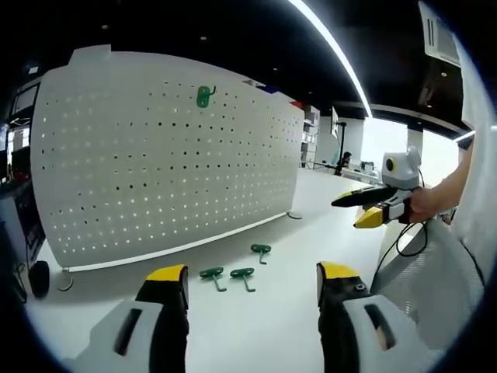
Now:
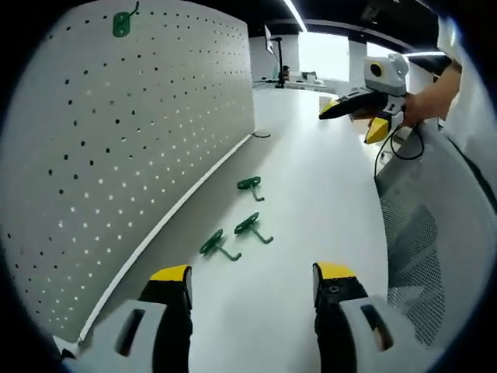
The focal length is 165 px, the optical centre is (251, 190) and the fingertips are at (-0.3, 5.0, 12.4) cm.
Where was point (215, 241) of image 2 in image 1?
[213, 274]
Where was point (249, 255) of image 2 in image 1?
[232, 293]
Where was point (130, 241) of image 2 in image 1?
[146, 247]
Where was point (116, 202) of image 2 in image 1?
[150, 217]
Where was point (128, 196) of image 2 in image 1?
[159, 219]
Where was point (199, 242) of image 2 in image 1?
[202, 268]
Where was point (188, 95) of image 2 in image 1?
[240, 166]
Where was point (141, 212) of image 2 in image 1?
[163, 234]
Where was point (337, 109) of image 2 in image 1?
[349, 200]
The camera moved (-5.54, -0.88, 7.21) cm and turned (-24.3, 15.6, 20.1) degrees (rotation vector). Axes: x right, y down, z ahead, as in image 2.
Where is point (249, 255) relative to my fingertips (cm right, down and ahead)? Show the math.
Match in image 1: (232, 293)
Lens distortion: too large to triangulate
Depth ≈ 20.0 cm
Right of the camera ≈ -0.2 cm
Down from the camera ≈ 8.4 cm
From the fingertips = (right, down, depth) - fingertips = (-0.2, 8.4, 20.0) - (-0.3, 5.0, 12.4) = (0.1, 3.4, 7.6) cm
Between the fingers? no
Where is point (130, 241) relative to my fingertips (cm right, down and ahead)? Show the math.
Match in image 1: (146, 247)
Lens distortion: too large to triangulate
Depth ≈ 18.5 cm
Right of the camera ≈ -17.6 cm
Down from the camera ≈ 7.5 cm
From the fingertips = (right, down, depth) - fingertips = (-17.6, 7.5, 18.5) - (-0.3, 5.0, 12.4) = (-17.3, 2.5, 6.1) cm
Between the fingers? no
